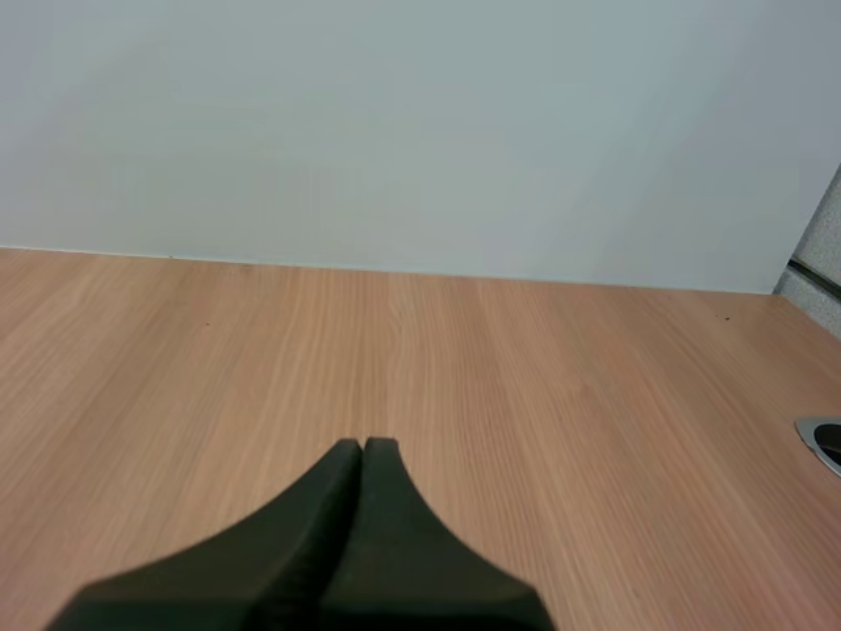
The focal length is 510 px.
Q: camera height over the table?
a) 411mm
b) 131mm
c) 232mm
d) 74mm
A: c) 232mm
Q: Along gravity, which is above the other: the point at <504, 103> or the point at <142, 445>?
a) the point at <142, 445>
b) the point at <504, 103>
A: b) the point at <504, 103>
